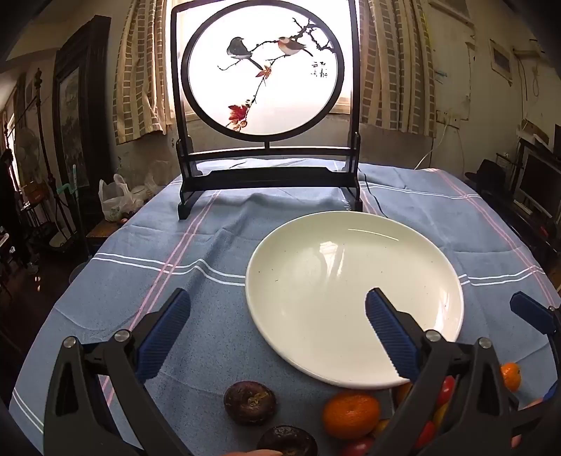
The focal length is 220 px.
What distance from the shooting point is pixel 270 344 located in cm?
15.5

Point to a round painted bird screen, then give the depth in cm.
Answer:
[266, 69], 30.7 cm

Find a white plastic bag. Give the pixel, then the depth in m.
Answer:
[114, 200], 0.877 m

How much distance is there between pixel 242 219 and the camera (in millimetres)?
361

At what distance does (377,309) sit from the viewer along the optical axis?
0.093 m

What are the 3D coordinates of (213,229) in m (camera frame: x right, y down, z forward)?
(-0.106, -0.002, 0.348)

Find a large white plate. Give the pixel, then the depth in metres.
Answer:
(354,298), 0.222 metres

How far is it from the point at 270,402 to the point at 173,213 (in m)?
0.384

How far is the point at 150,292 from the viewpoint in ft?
0.770

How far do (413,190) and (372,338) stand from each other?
0.448 metres

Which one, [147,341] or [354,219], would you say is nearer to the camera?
[147,341]

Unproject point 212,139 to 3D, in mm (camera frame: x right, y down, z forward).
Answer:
(-355, -499, 1072)

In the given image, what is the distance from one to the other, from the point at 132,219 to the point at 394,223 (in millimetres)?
489

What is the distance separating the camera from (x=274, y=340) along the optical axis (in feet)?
0.526

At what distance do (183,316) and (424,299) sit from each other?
25.3 cm

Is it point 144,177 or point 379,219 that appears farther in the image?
point 144,177

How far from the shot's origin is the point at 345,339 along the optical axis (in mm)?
181

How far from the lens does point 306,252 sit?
28.8 centimetres

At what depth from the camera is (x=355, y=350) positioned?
16.9 cm

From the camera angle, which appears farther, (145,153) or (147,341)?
(145,153)
